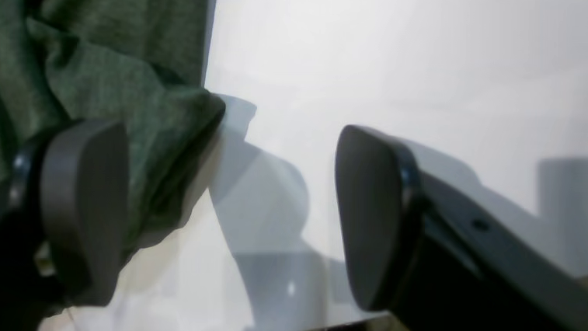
The distance from the surface at [377, 95] to the surface at [482, 15] is 3.2 centimeters.
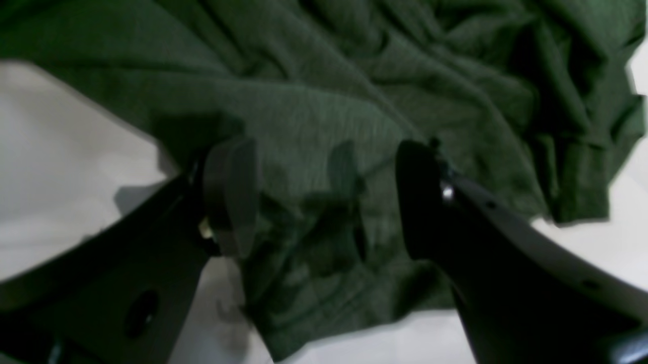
The distance from the surface at [275, 104] to the surface at [349, 39] is 5.2 centimeters.
